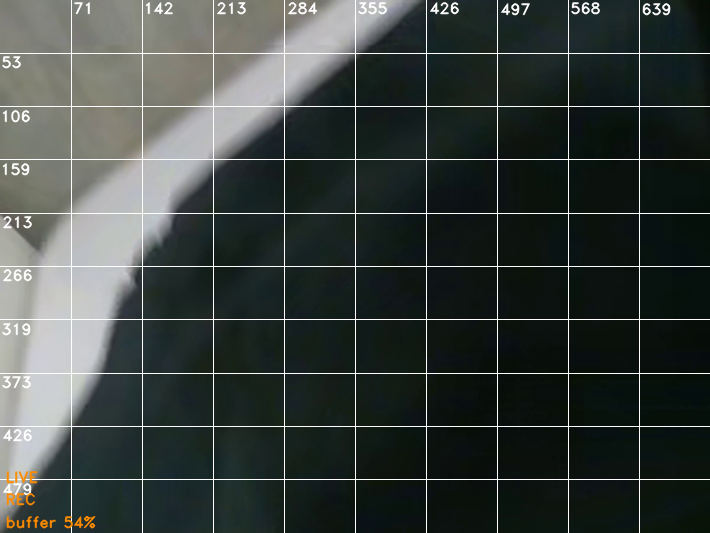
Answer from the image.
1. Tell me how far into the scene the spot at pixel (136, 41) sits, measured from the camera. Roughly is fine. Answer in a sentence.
The range from the camera to the spot at pixel (136, 41) is 526 mm.
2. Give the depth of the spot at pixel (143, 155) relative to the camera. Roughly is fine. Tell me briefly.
The depth of the spot at pixel (143, 155) is 553 mm.
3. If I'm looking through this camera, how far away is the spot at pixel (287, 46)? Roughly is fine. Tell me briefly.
The spot at pixel (287, 46) sits 535 mm from the camera.
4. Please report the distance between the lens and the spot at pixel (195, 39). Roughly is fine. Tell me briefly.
The spot at pixel (195, 39) sits 533 mm from the camera.
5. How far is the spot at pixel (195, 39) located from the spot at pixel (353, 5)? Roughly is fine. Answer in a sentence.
The segment joining the spot at pixel (195, 39) and the spot at pixel (353, 5) has a length of 95 mm.
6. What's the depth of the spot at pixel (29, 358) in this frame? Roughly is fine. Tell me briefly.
The depth of the spot at pixel (29, 358) is 488 mm.
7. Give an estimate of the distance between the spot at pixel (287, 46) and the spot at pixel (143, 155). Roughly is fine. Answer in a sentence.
The distance separating the spot at pixel (287, 46) and the spot at pixel (143, 155) is roughly 110 mm.
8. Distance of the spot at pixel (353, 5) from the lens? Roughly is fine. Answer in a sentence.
Measured from the camera, the spot at pixel (353, 5) is 523 mm away.
